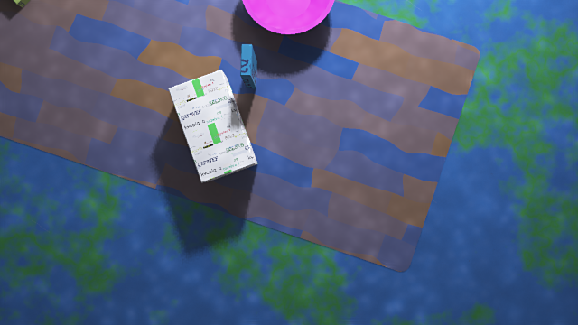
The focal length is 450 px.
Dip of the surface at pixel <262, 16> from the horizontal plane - 52°
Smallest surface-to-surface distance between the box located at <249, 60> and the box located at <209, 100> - 17mm
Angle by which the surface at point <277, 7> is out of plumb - 89°
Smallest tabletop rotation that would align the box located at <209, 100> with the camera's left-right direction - 70°
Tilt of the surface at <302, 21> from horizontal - 51°
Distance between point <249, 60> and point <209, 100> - 63mm
